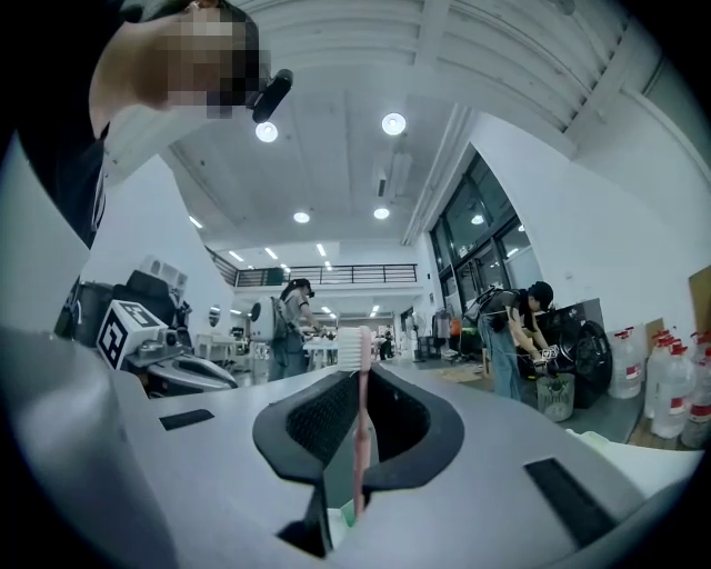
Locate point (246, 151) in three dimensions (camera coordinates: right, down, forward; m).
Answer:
(-3.301, -3.718, 3.437)

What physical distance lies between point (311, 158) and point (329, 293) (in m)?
4.54

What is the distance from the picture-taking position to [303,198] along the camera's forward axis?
17.510 ft

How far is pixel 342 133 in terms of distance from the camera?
339.7 cm

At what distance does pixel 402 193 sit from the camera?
16.176ft

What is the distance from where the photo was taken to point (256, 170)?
408.2 cm

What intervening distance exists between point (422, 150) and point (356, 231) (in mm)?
3852

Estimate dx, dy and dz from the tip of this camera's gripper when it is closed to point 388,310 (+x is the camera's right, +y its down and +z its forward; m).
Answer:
(1.121, 1.154, 7.013)

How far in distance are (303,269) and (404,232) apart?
4.54 m

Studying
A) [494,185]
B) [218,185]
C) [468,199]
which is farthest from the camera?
[218,185]

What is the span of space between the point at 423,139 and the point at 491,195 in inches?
90.01

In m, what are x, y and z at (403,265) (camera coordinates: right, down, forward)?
(1.619, -0.695, 6.425)

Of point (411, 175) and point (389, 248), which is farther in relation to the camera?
point (389, 248)

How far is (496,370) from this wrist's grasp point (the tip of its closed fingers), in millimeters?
1777

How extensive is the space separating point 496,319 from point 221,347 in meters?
5.17

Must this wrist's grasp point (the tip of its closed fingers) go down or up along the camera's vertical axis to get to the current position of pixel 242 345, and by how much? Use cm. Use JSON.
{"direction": "down", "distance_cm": 287.4}

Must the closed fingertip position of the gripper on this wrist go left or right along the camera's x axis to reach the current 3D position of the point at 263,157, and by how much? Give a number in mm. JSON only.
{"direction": "left", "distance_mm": 2838}

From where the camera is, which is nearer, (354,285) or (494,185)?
(494,185)

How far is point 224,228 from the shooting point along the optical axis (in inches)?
240.07

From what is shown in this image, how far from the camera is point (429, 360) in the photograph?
15.075ft

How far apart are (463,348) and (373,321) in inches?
211.33

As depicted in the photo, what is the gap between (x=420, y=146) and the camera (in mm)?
3617

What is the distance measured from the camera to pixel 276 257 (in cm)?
769.3

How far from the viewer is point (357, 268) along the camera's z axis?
6577mm

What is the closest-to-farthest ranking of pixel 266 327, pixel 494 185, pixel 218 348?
pixel 266 327 < pixel 494 185 < pixel 218 348

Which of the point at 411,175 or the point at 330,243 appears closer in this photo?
the point at 411,175

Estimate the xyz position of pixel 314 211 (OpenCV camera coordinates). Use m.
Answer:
(-1.802, -2.693, 5.922)
